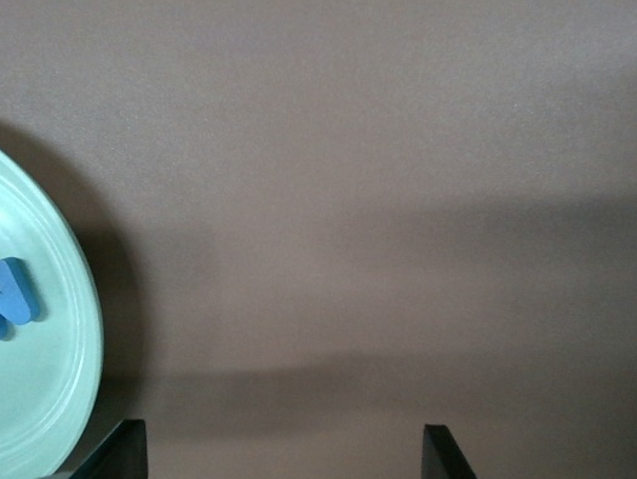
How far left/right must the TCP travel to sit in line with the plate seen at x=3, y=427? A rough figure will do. Maybe 15 cm left.
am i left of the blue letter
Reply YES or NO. NO
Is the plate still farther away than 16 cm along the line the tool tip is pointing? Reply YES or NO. NO
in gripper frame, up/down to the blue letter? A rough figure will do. Offset is 4 cm up.
